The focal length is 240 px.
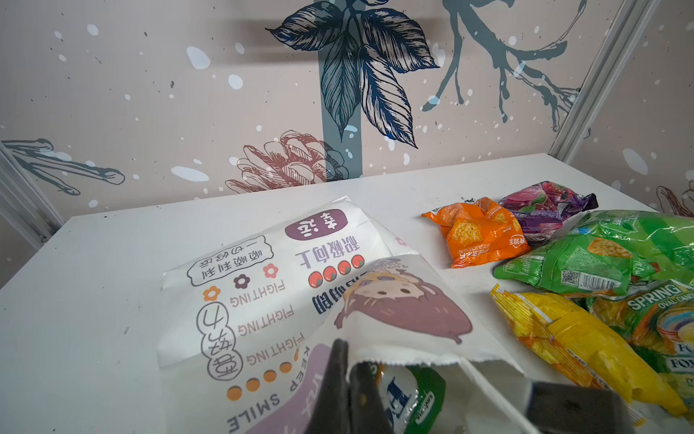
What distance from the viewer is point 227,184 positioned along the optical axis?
20.73 inches

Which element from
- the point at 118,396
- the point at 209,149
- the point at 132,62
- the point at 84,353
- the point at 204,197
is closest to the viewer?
the point at 118,396

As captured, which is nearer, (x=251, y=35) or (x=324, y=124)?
(x=251, y=35)

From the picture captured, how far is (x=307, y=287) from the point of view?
0.21m

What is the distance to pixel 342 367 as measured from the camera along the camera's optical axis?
0.08 m

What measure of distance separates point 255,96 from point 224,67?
0.200ft

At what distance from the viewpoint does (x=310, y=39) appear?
428 millimetres

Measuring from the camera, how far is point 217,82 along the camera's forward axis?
1.402ft

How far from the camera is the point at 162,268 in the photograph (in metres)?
0.37

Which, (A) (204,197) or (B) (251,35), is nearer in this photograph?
(B) (251,35)

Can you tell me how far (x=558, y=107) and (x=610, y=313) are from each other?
1.780 feet

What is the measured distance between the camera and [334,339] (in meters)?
0.10

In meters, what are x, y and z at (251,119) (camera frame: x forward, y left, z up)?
(0.473, 0.182, 0.168)

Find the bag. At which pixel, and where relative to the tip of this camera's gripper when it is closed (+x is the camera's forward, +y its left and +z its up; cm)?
(263, 281), offset (11.7, 7.1, -0.6)

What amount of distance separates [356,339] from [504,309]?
0.855ft

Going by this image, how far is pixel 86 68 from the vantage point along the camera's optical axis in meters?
0.37

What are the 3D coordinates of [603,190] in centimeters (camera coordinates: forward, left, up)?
(52.6, -55.9, 4.5)

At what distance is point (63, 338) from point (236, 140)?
1.174ft
